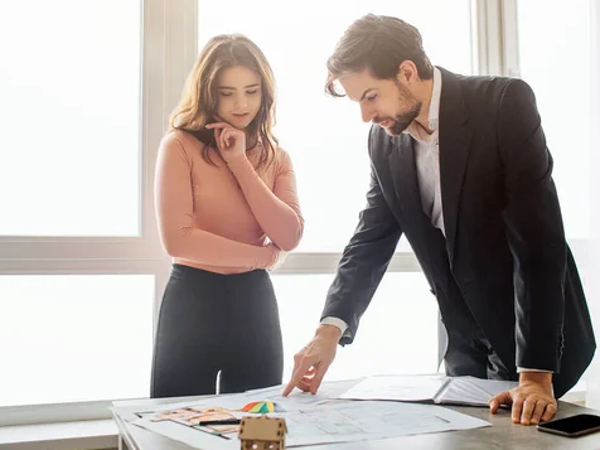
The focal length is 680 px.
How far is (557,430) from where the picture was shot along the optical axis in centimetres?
104

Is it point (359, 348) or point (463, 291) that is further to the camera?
point (359, 348)

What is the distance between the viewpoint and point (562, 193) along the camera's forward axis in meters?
2.79

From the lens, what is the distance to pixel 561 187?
2.79 meters

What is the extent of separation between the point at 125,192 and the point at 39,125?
0.35 metres

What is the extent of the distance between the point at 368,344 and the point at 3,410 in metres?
1.29

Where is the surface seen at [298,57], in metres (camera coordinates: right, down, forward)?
(-0.01, -0.63, 2.54)

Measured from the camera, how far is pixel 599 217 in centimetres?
254

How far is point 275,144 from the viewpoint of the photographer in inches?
82.7

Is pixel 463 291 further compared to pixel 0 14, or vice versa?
pixel 0 14

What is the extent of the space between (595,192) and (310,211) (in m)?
1.08

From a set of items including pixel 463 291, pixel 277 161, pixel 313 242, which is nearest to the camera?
pixel 463 291

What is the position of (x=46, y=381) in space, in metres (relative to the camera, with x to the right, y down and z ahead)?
(-0.83, 0.51, 2.25)

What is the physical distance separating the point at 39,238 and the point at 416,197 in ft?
4.08

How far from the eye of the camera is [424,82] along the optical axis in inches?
67.3

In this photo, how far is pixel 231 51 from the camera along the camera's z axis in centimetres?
197

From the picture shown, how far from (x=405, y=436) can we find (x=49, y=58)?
184 cm

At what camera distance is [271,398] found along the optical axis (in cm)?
133

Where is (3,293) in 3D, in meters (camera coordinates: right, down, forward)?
(-0.95, 0.22, 2.20)

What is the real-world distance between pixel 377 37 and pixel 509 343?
2.69 feet

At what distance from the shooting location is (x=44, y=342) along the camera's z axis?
2.26 metres

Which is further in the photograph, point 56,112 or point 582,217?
point 582,217

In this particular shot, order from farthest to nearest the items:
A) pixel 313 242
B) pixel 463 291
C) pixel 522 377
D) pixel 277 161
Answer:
pixel 313 242, pixel 277 161, pixel 463 291, pixel 522 377
